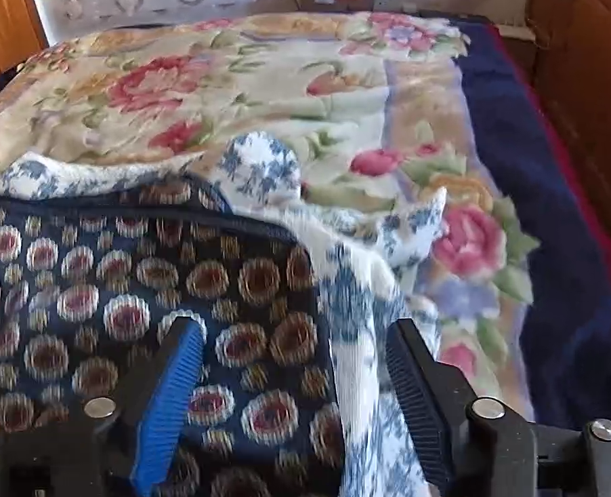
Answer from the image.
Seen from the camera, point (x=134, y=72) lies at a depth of 97 cm.
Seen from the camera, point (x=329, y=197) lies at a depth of 60 cm.
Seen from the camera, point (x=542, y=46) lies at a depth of 141 cm.
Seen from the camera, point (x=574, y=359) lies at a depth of 39 cm.
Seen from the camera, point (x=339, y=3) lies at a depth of 145 cm.
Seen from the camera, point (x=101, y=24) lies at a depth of 173 cm.
